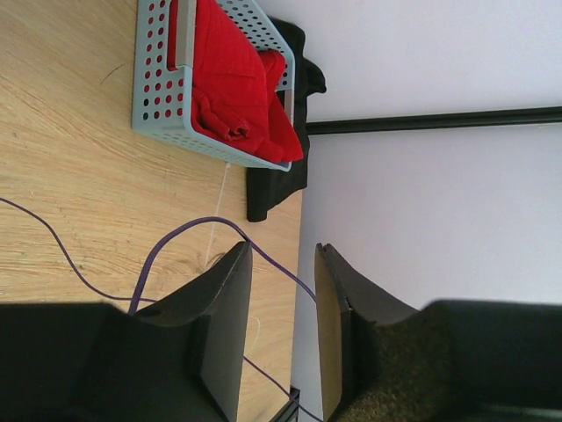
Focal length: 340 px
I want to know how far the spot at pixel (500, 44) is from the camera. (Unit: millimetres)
593 mm.

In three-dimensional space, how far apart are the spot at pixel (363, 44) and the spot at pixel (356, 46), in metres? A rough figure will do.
0.01 m.

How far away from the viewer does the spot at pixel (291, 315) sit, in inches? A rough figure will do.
34 in.

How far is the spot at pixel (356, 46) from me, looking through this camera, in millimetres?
623 mm.

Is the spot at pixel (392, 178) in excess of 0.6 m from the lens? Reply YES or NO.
YES.

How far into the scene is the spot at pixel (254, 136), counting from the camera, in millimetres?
487 mm.

